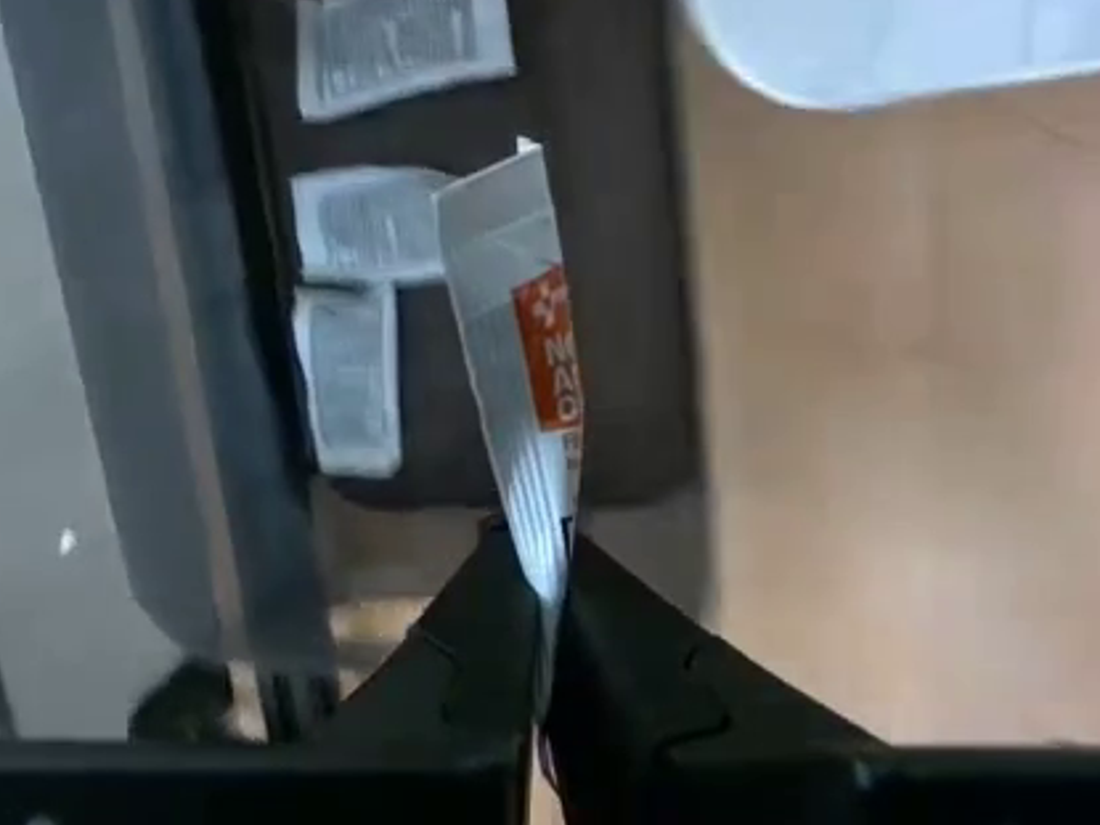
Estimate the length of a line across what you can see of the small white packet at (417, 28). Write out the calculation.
True size: about 5.7 cm
Edge pixels: (298, 58), (504, 8)
Apparent size = sqrt((504 - 298)^2 + (58 - 8)^2) = 212 px
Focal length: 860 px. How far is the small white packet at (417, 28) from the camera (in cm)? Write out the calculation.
Depth = focal length * true size / apparent size = 860 * 5.7 / 212 = 23.1 cm
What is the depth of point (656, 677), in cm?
6.7
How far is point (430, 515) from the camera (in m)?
0.262
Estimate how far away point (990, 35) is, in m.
0.154
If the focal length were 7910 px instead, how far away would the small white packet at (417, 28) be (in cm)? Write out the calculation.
Depth = focal length * true size / apparent size = 7910 * 5.7 / 212 = 212.7 cm
